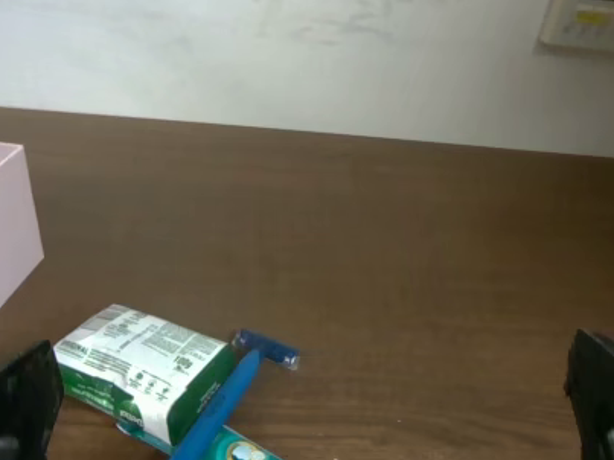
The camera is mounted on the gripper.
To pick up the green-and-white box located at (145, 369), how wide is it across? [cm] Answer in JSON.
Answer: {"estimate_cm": 5.5}
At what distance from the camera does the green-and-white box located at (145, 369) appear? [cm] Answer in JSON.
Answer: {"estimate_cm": 24.8}
